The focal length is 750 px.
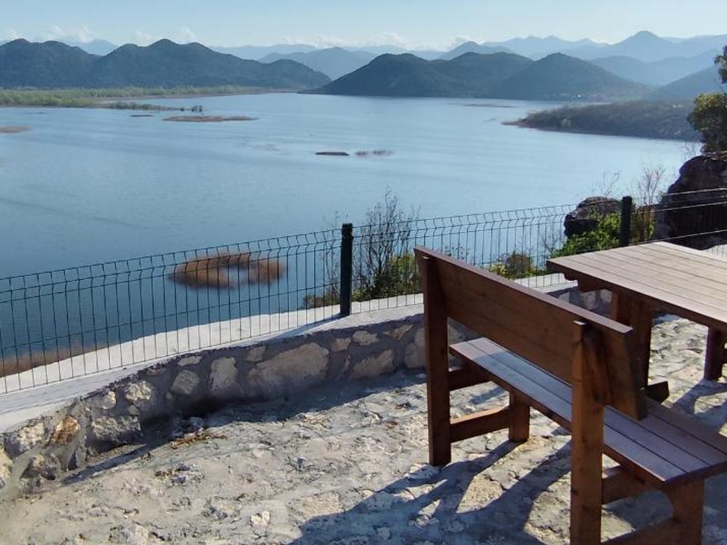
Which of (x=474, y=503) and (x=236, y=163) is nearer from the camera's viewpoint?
(x=474, y=503)

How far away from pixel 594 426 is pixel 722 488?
115 cm

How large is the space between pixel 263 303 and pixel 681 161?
28.1 meters

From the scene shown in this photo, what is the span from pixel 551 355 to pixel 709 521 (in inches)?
43.8

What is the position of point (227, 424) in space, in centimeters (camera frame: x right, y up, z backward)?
(-72, -79, -396)

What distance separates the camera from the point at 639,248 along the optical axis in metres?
4.06

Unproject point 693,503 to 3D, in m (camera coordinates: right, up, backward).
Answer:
(1.08, -0.75, -2.57)

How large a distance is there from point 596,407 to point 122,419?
95.8 inches

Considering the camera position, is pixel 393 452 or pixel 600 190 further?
pixel 600 190

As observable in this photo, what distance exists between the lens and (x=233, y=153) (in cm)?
4056

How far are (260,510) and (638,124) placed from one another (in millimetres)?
57831

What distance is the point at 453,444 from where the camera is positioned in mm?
3524

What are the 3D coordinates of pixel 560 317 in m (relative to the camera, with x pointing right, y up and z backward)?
(0.58, -0.13, -2.27)

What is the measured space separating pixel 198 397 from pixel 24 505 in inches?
43.9

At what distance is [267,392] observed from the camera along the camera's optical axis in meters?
4.26

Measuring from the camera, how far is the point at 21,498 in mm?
3201

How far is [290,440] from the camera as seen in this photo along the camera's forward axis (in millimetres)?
3719

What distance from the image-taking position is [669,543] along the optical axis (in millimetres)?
2607

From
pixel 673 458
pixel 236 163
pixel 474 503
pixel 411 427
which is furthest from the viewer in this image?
pixel 236 163

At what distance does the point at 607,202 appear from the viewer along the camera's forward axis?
12.5m

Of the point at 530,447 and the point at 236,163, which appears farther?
the point at 236,163

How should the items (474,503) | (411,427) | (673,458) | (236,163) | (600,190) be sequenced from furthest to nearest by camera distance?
(236,163) > (600,190) > (411,427) > (474,503) > (673,458)

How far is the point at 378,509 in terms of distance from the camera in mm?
3008
